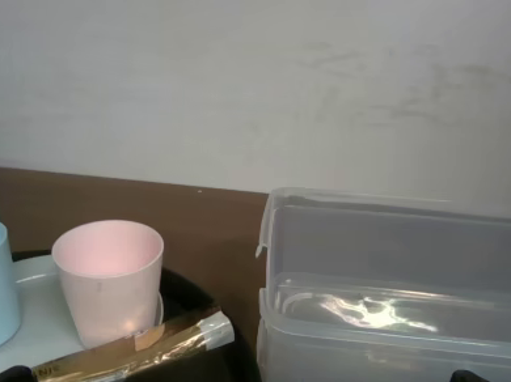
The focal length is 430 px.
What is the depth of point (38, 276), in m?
0.397
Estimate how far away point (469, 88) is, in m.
0.520
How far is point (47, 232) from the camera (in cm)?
50.3
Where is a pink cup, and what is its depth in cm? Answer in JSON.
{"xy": [109, 250], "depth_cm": 33.3}
